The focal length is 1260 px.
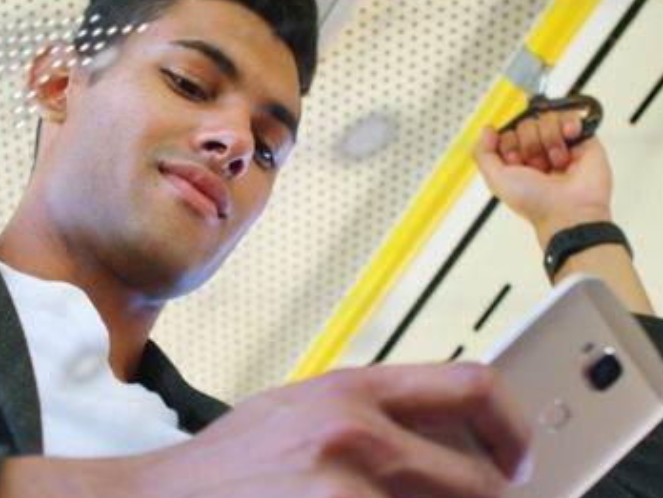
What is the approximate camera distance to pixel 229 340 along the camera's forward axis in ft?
3.50

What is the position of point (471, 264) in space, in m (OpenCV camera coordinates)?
(0.13, 0.01, 1.23)

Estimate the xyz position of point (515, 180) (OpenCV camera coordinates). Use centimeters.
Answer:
(16, -6, 112)

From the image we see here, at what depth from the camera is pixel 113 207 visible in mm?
776

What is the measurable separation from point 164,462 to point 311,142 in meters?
0.67

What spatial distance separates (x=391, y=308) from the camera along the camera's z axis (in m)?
1.21

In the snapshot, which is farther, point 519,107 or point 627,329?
point 519,107

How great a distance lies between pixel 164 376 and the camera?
90 cm

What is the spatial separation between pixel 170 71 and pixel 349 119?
399 mm

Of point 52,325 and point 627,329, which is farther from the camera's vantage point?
point 52,325

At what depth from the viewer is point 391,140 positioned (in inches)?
46.3

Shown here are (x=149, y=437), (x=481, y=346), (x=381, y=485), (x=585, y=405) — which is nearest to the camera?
(x=381, y=485)

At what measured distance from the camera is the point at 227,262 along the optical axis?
105 cm

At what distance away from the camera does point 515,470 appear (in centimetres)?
48

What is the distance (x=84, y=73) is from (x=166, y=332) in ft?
1.15

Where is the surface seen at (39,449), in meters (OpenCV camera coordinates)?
(-0.13, 0.09, 0.57)

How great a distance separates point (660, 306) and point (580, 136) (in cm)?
18

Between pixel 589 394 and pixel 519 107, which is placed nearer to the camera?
pixel 589 394

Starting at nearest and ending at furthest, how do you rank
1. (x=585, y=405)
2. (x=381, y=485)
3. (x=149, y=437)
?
1. (x=381, y=485)
2. (x=585, y=405)
3. (x=149, y=437)

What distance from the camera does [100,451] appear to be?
67 cm

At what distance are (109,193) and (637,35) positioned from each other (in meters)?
0.62

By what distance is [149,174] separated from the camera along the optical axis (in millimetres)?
763

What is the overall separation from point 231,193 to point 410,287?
0.40 m
